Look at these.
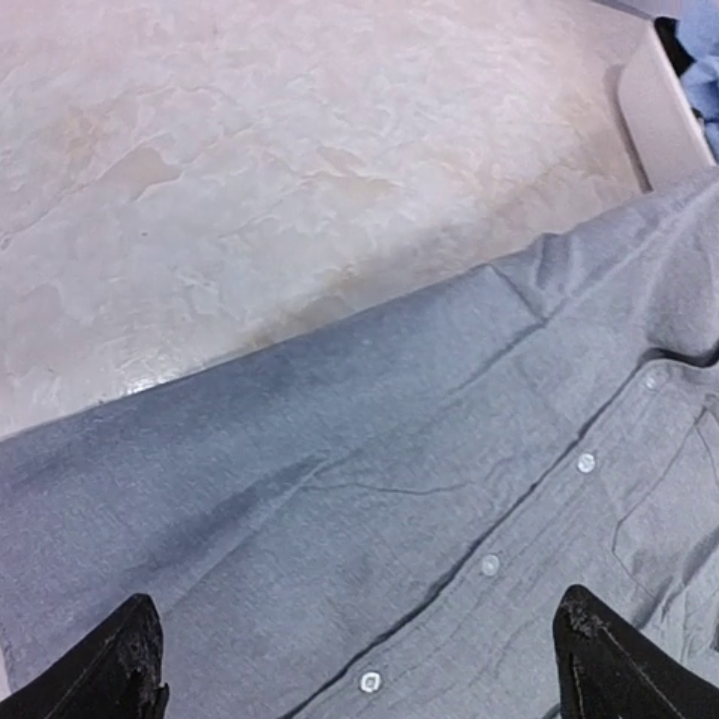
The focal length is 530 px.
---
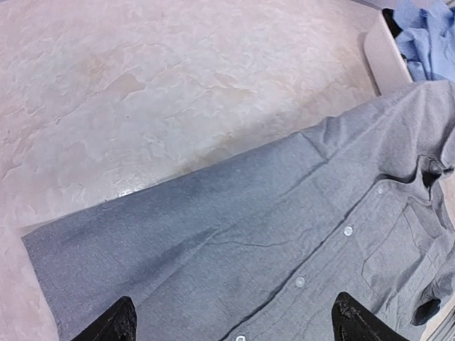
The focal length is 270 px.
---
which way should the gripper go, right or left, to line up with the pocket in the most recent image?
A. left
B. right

B. right

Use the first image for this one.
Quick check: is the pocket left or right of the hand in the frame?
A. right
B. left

A. right

